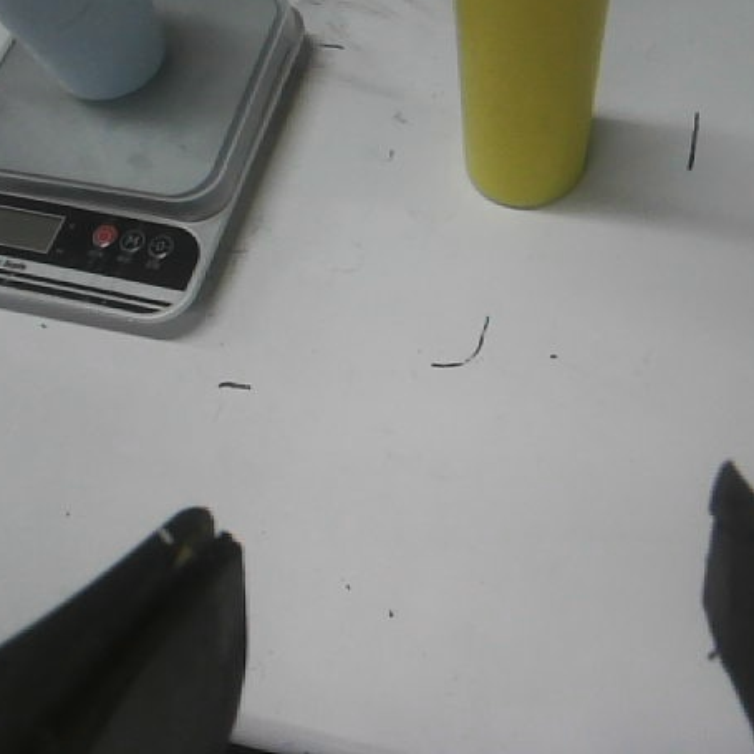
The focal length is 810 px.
[request] Seen from the camera, is the motion right or left when the hand shifts sideways from where the cup at <80, 15> is to where the yellow bottle at <529, 12> is?
[reply] Right.
[request] Would a rightward swipe starting at the cup at <80, 15>, as seen by the camera, head toward the yellow bottle at <529, 12>?
[reply] Yes.
